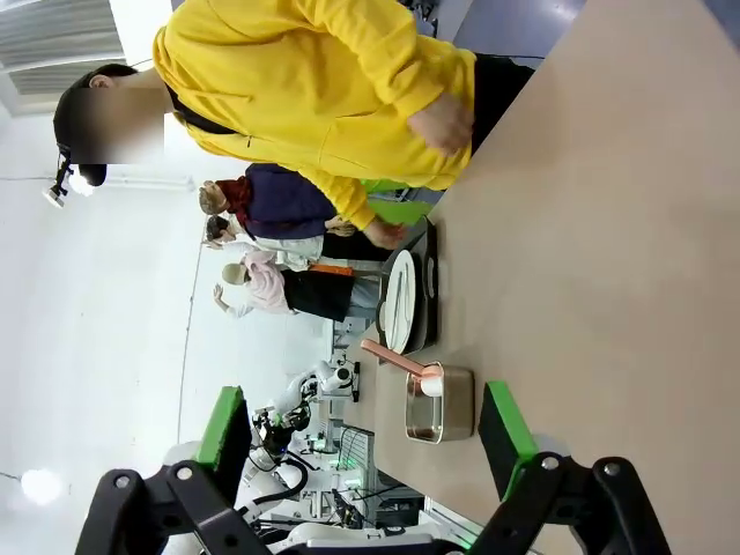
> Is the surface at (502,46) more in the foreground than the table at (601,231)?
no
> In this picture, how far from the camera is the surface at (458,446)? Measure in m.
0.632 meters
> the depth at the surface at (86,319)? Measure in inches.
163.5 inches
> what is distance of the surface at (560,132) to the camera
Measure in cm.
45.1 centimeters
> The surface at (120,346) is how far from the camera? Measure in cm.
422.2 centimeters
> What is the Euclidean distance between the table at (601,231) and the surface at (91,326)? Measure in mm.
5192 millimeters
